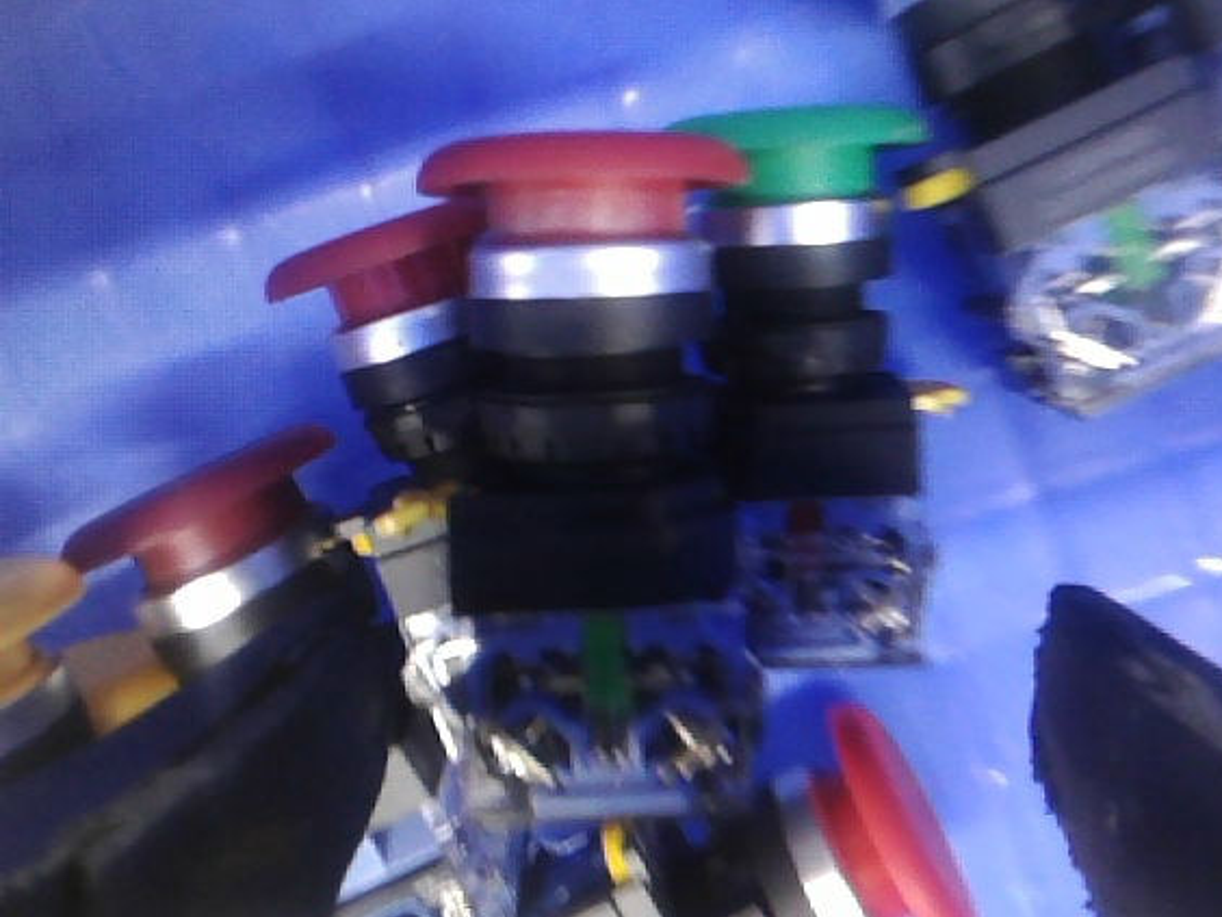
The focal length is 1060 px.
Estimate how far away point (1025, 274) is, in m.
0.147
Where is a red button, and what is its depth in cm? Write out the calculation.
Pixel: (209, 519)
Edges: (188, 475), (228, 562)
Size in pixels = sqrt((228 - 188)^2 + (562 - 475)^2) = 96 px
Physical size: about 1.3 cm
Distance from the camera = focal length * physical size / size in pixels = 1060 * 1.3 / 96 = 14.4 cm
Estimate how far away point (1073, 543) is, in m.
0.178
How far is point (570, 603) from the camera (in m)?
0.120
